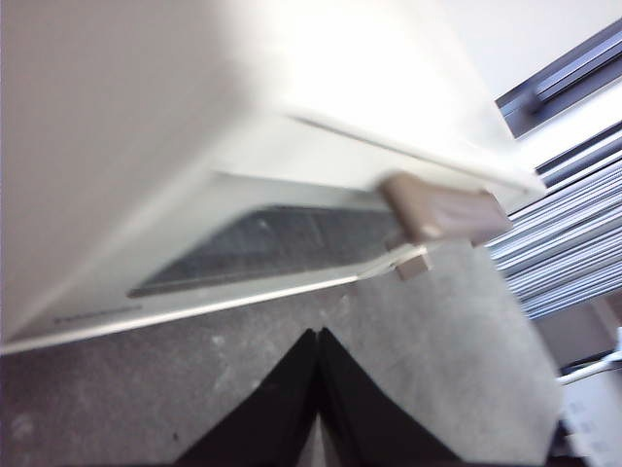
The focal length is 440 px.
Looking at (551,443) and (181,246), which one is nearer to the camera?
(181,246)

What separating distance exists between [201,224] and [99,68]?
0.169ft

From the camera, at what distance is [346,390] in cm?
8.5

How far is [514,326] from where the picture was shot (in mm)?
851

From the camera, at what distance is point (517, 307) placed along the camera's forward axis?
3.066 ft

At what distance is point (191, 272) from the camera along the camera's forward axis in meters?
0.19

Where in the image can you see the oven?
[194,97]

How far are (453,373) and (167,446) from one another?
0.41 meters

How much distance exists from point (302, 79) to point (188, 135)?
0.03 m

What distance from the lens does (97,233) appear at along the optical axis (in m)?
0.12

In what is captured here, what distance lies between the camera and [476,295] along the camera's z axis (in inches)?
30.61

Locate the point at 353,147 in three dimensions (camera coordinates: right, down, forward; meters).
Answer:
(0.010, -0.025, 0.128)

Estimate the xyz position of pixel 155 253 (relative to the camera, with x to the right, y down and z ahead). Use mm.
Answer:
(-55, 7, 151)

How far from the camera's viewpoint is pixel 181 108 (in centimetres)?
9.8

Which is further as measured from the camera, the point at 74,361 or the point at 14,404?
the point at 74,361

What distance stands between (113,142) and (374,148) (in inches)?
2.88

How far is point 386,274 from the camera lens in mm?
556
